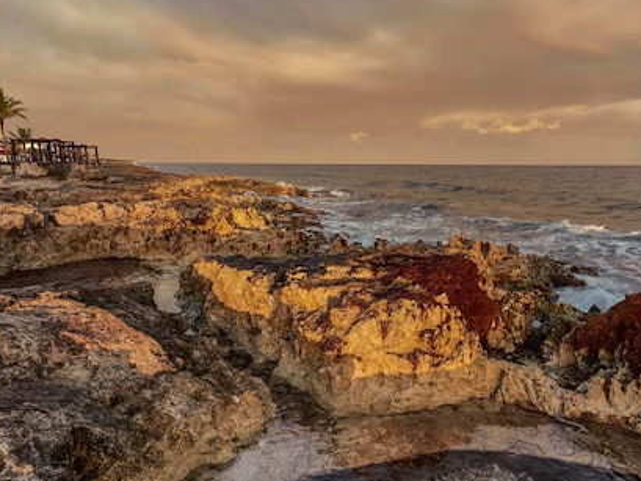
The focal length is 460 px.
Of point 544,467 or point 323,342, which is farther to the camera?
point 323,342

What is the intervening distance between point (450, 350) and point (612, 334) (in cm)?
336

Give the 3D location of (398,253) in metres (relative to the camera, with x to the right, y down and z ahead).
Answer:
(2.09, 0.35, 11.88)

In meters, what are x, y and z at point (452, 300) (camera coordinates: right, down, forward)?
(2.77, 1.26, 9.29)

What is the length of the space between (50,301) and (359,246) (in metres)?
14.0

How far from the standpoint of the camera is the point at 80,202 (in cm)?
2307

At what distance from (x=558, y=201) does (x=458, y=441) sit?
60.7 metres

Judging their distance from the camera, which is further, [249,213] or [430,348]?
[249,213]

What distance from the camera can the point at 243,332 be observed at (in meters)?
10.6

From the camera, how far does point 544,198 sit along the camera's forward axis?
64244 millimetres

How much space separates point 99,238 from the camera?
68.7ft

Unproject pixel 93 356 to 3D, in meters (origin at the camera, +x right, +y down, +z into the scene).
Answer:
(-3.58, 1.86, 7.39)

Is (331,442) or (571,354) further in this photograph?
(571,354)

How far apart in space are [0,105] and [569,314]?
6490 cm

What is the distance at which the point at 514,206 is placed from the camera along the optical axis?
2154 inches

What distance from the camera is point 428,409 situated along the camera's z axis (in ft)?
26.7

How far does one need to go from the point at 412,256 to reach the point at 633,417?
562 centimetres

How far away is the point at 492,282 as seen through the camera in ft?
41.2

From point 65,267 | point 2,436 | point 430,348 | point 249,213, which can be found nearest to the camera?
point 2,436

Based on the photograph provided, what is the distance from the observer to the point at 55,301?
874 cm

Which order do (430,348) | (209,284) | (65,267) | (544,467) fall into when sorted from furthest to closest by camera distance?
(65,267), (209,284), (430,348), (544,467)

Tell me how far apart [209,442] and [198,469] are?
45 centimetres

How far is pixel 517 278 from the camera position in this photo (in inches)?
592
